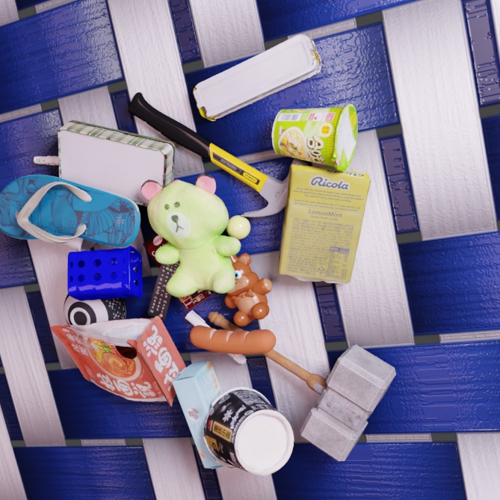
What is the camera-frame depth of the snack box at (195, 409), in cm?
122.3
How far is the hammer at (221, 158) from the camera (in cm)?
113.8
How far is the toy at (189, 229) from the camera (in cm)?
111.8
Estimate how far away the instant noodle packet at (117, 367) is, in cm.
125.1
